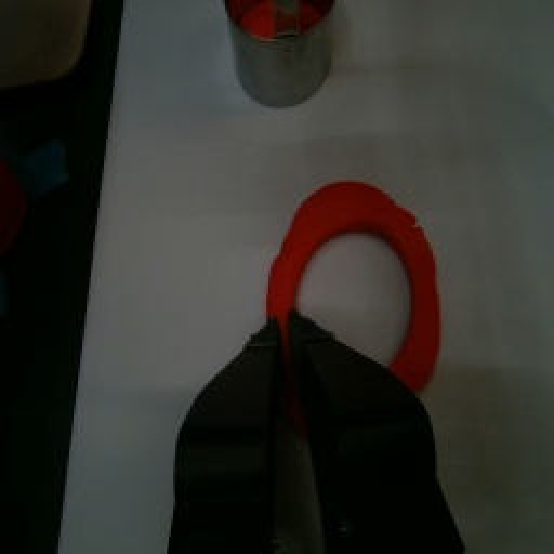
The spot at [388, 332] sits 14.9 centimeters from the camera.
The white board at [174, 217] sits 16.9 centimeters from the camera.
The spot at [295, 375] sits 13.2 centimeters from the camera.
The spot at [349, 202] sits 15.8 centimeters from the camera.
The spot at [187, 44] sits 19.5 centimeters from the camera.
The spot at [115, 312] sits 16.0 centimeters from the camera.
